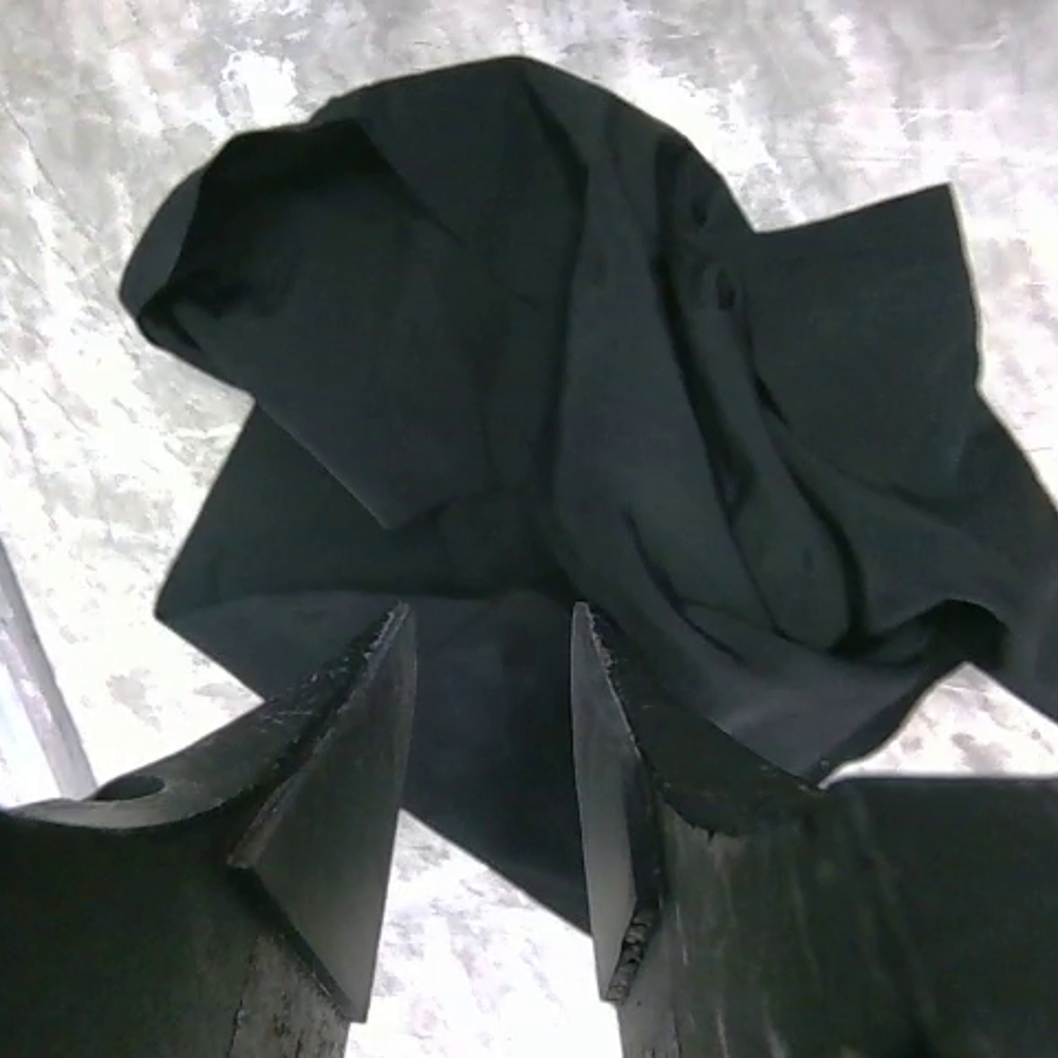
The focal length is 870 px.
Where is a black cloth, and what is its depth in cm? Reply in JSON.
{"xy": [807, 483], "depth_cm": 15.3}
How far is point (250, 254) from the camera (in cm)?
17.3
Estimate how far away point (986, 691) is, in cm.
20.2
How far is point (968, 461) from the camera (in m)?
0.169
